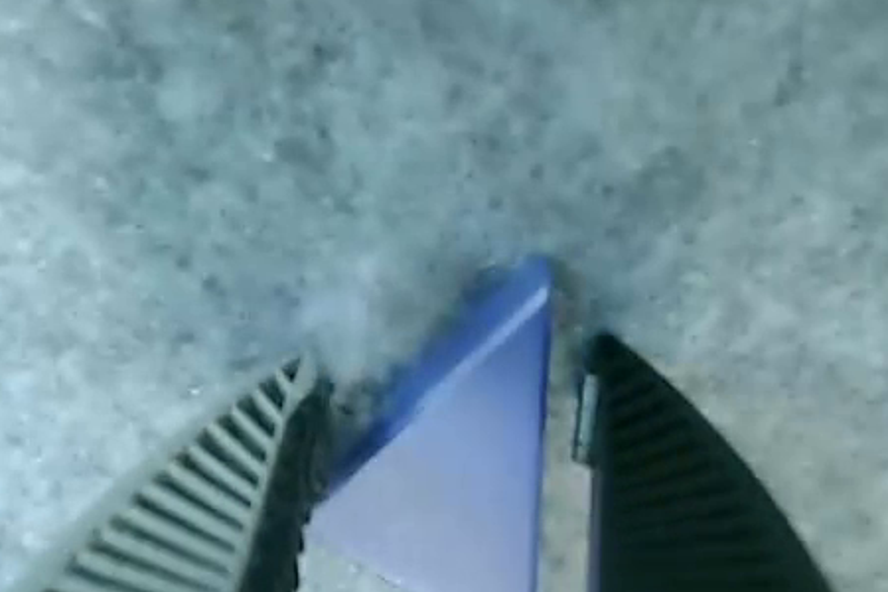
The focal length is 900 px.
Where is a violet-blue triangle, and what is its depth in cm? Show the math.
Position in the image: (466, 474)
Opposite edges: (358, 442), (545, 455)
Apparent size = √((545 - 358)² + (455 - 442)²) = 187 px
True size ≈ 2.3 cm
Depth = focal length × true size / apparent size = 900 × 2.3 / 187 = 11.1 cm
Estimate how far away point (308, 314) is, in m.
0.10
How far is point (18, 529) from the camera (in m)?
0.11
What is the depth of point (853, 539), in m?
0.14
